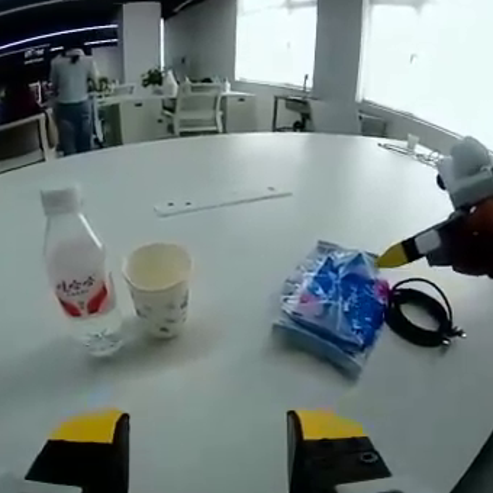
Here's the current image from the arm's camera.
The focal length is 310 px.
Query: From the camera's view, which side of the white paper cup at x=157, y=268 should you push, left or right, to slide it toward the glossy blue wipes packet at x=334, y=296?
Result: left
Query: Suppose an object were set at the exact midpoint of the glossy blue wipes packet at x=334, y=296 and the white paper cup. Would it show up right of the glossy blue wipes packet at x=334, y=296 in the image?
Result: no
